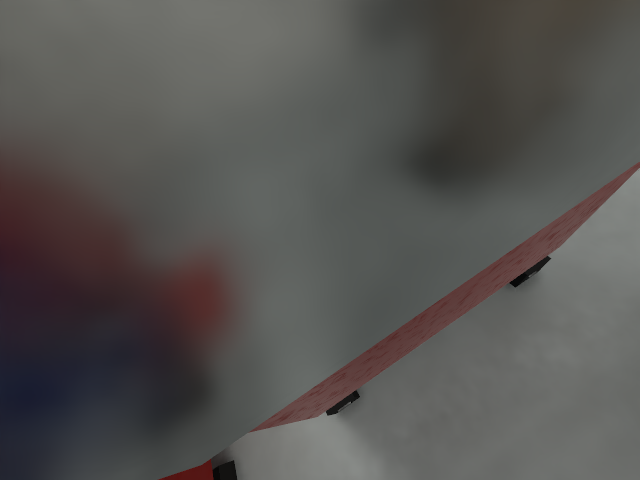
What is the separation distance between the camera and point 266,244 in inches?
2.80

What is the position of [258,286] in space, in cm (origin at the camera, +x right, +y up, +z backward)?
(-2.3, -1.7, -8.3)

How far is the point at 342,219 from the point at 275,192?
2.9 centimetres

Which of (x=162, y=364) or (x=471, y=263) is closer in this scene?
(x=162, y=364)

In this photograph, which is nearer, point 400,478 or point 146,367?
point 146,367

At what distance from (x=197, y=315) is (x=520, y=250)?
695 mm

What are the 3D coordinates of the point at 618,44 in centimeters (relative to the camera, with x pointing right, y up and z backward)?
(11.8, 7.8, -8.9)

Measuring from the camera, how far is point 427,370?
3.017 ft

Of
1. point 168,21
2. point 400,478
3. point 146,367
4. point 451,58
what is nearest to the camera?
point 168,21

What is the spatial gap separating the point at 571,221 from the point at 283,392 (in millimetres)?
838

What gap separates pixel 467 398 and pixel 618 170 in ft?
3.037

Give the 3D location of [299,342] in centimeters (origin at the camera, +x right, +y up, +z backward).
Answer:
(-1.2, -6.2, -13.7)

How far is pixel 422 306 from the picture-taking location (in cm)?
22.5

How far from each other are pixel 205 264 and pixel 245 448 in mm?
1302

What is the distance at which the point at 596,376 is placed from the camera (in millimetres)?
767

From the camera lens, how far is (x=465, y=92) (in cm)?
6.8

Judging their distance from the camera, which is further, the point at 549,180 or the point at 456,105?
the point at 549,180

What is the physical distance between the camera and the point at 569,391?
0.767 meters

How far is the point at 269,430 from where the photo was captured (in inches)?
38.47

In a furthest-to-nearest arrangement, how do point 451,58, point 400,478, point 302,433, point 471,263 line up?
1. point 302,433
2. point 400,478
3. point 471,263
4. point 451,58

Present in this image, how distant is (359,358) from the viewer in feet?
1.600

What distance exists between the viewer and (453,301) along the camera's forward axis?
565mm

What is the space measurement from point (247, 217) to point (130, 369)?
0.073m
